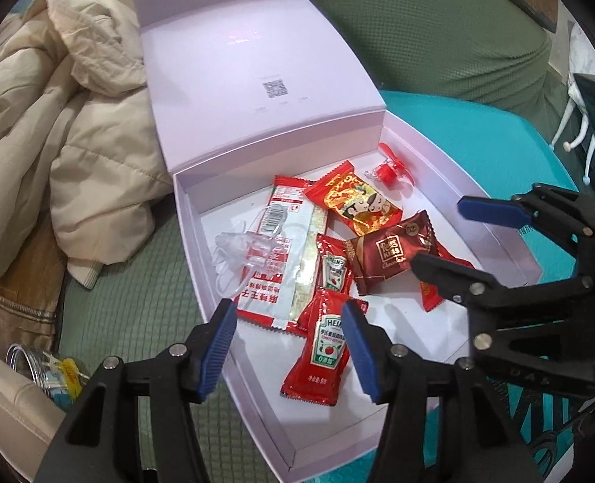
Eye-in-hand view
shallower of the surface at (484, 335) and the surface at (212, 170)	The surface at (484, 335)
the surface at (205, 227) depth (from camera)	8.2 inches
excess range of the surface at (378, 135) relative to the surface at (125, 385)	7.2 inches
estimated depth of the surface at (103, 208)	6.4 inches
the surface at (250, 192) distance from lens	8.9 inches
